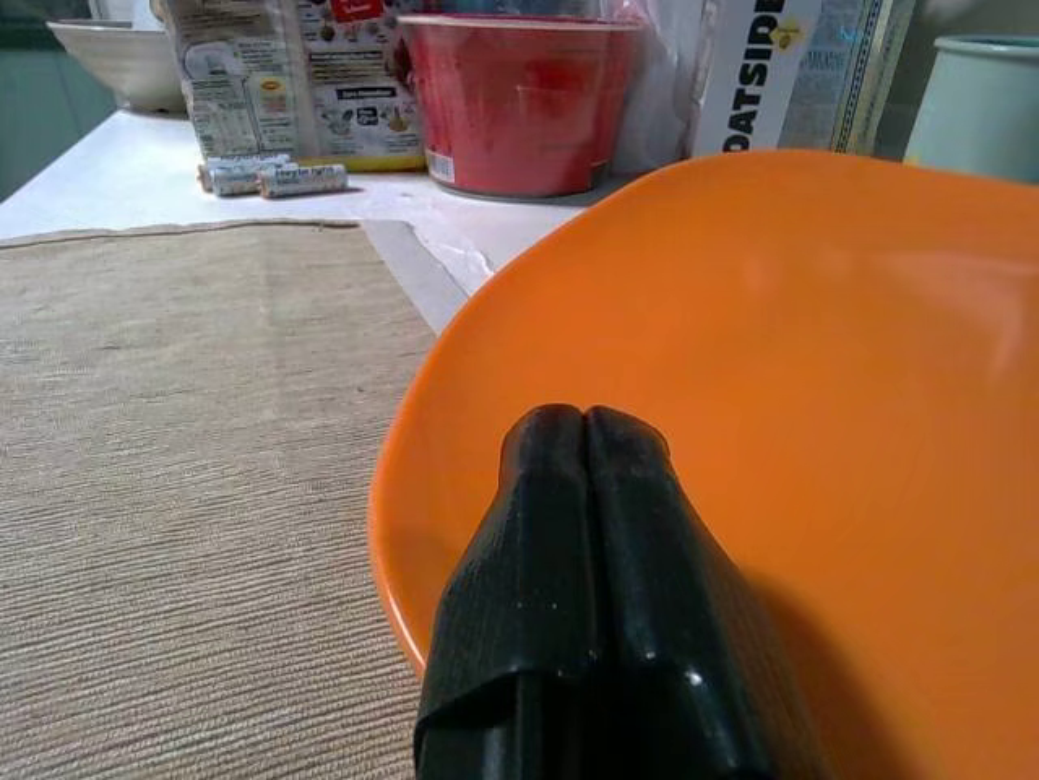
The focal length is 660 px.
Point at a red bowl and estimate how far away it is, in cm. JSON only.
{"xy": [521, 93], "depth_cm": 32.5}
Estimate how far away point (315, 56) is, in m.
0.366
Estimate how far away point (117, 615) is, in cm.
11.5
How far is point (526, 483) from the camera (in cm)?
7.5
